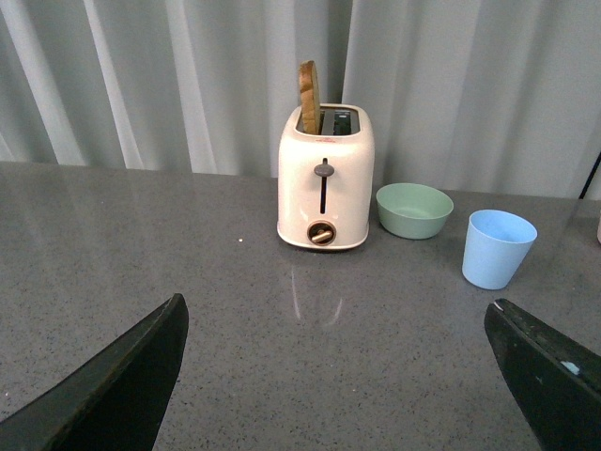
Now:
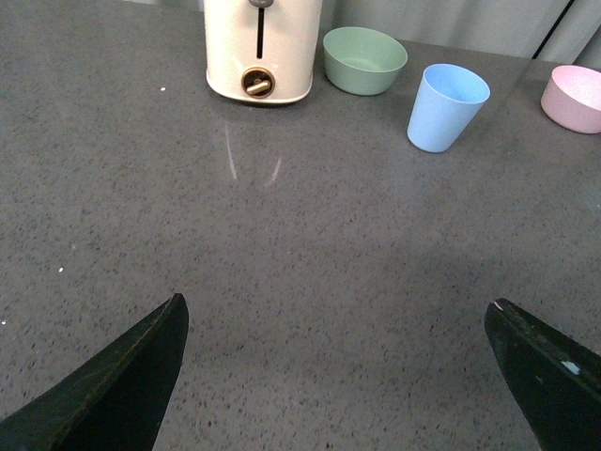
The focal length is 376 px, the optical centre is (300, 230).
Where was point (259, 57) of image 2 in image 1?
[322, 213]
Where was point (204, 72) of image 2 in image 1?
[275, 225]
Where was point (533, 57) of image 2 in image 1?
[580, 197]
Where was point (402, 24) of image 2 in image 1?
[446, 178]
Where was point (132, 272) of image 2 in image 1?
[207, 405]
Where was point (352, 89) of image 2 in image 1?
[405, 234]
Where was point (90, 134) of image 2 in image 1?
[180, 279]
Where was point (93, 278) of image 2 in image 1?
[172, 410]
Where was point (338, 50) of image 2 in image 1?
[390, 202]
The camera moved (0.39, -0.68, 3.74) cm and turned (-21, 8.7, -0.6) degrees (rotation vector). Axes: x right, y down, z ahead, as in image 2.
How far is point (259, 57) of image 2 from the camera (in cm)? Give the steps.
In image 1: (322, 213)
Lens distortion: small
Without the rotation = (322, 213) rotated by (21, -8.7, 0.6) degrees = (264, 65)
Disparity in y = 65 - 57 = 8 px, too small to triangulate
Depth ≈ 40.8 cm
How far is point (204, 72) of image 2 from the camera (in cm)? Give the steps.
In image 1: (275, 225)
Lens distortion: small
Without the rotation = (275, 225) rotated by (21, -8.7, 0.6) degrees = (212, 77)
Disparity in x = 212 - 204 = 8 px, too small to triangulate
Depth ≈ 51.3 cm
